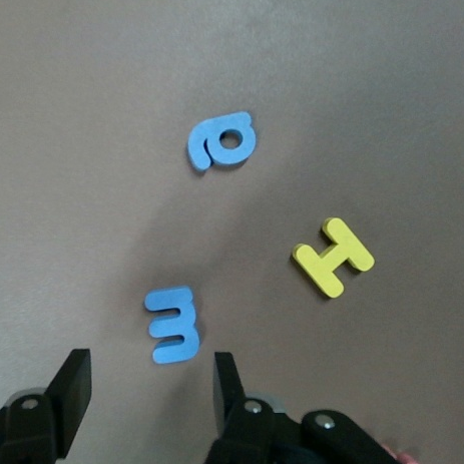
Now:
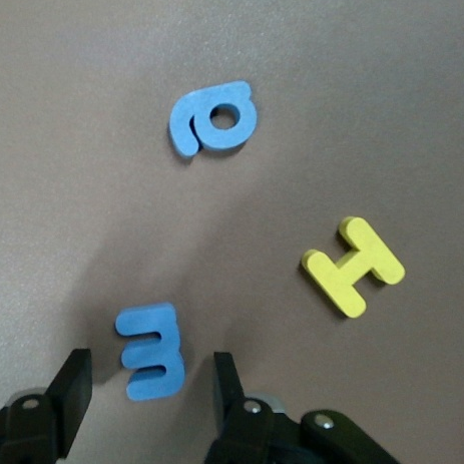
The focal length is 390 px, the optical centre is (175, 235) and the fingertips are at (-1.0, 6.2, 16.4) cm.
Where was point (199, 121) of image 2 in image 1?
[211, 143]
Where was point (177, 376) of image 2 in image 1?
[193, 344]
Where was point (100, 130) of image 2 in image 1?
[133, 149]
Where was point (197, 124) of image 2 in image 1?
[210, 145]
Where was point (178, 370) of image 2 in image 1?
[194, 339]
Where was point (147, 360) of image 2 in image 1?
[169, 331]
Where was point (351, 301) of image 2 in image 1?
[332, 284]
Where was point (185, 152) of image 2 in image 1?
[200, 167]
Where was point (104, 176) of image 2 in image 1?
[136, 185]
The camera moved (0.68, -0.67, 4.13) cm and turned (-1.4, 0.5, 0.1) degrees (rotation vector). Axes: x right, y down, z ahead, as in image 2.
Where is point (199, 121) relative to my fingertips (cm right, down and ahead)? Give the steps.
Match in image 1: (211, 143)
Lens distortion: small, but there's too little parallax to triangulate reliably
Depth ≈ 14.6 cm
Right of the camera = (x - centre x) · depth / focal length = (199 - 175) · 14.6 / 390 = 0.9 cm
Down from the camera = (y - centre y) · depth / focal length = (121 - 235) · 14.6 / 390 = -4.3 cm
Offset = (right, down, depth) - fingertips = (0.9, -4.3, 14.6) - (-1.0, 6.2, 16.4) = (1.9, -10.5, -1.8) cm
If I closed now, would that point be between the fingertips? no
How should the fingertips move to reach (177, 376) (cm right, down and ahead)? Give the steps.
Match in image 1: (193, 344)
Lens distortion: small
With the camera's turn undone = (193, 344) rotated by (1.4, -0.5, -0.1) degrees = (190, 334)
Shift in y = 334 - 376 = -42 px
Pixels from centre = 334 - 235 = 99 px
Depth = (focal length · move down - pixels from centre · move ahead) / shift = (390 · (-0.67) - 99 · 4.13) / (-42) = (-261.3 - 408.87) / (-42) = -670.17 / (-42) = 16.0 cm
Right of the camera = (x - centre x) · depth / focal length = (177 - 175) · 16.0 / 390 = 0.1 cm
Down from the camera = (y - centre y) · depth / focal length = (376 - 235) · 16.0 / 390 = 5.8 cm
Offset = (right, down, depth) - fingertips = (0.1, 5.8, 16.0) - (-1.0, 6.2, 16.4) = (1.1, -0.4, -0.4) cm
If I closed now, would that point be between the fingertips? yes
